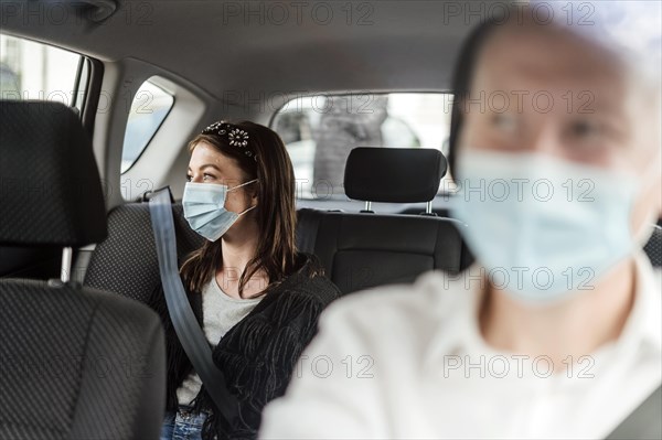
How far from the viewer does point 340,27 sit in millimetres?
2207

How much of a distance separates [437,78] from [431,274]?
1.52 m

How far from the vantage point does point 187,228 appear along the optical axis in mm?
1997

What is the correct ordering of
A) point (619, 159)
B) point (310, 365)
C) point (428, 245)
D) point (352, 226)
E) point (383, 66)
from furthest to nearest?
point (383, 66), point (352, 226), point (428, 245), point (310, 365), point (619, 159)

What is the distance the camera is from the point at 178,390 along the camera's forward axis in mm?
1767

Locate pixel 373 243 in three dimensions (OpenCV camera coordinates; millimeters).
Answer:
(99, 54, 1963)

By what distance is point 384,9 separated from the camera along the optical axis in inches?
82.0

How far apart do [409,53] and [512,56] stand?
1.65 metres

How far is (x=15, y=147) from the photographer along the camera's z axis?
1.27 meters

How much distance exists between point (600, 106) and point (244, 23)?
64.8 inches

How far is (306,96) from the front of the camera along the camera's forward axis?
276 centimetres

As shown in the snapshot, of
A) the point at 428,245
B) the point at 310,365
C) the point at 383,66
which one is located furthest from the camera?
the point at 383,66

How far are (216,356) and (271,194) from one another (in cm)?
37

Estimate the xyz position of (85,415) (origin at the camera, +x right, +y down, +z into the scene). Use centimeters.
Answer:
(-37, 29, 127)

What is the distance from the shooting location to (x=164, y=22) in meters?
2.08

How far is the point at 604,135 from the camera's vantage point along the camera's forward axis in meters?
0.69

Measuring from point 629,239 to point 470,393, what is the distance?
0.65 ft

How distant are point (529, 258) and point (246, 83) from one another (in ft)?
6.47

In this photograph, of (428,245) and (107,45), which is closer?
(428,245)

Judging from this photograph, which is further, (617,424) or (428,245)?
(428,245)

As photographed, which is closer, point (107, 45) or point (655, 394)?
point (655, 394)

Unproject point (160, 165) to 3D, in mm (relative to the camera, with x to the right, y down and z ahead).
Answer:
(-535, -170, 2639)

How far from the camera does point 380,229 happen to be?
2008 millimetres
